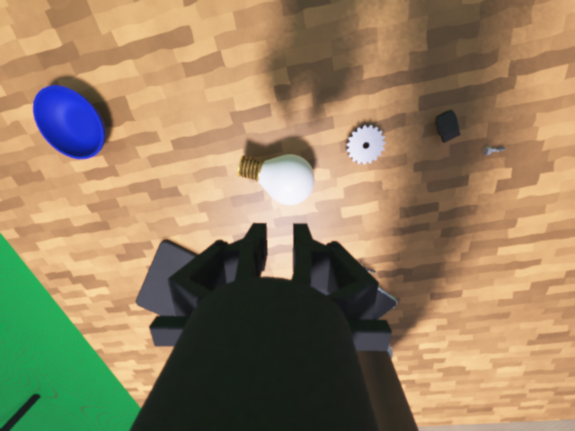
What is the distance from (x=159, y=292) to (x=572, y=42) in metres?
0.602

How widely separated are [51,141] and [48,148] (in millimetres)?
40

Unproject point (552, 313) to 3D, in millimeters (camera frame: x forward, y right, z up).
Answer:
(362, 429, -160)

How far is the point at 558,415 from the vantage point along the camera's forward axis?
0.470m

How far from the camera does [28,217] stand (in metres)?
0.337

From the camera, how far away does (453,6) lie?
0.217 metres

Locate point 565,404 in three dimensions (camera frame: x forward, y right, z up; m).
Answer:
(0.454, 0.565, -0.384)

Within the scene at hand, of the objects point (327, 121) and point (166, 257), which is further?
point (166, 257)

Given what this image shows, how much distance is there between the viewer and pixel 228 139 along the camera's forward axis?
0.277m

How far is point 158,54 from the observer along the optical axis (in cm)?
24.4

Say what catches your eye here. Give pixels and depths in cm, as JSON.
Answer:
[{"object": "plug", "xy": [447, 126], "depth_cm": 24.9}, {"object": "bolt", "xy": [489, 150], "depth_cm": 25.9}, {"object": "phone", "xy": [157, 277], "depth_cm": 36.1}, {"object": "bowl", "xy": [69, 122], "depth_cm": 27.4}, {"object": "gear", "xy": [371, 146], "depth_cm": 26.0}, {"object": "bulb", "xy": [280, 177], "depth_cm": 23.7}]

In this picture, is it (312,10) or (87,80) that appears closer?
(312,10)

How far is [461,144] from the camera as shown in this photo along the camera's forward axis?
266mm

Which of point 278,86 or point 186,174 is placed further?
point 186,174

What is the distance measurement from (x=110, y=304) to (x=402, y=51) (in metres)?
0.576

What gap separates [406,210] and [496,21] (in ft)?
0.678

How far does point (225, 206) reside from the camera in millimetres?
314

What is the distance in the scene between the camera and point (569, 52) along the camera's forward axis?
22.7cm
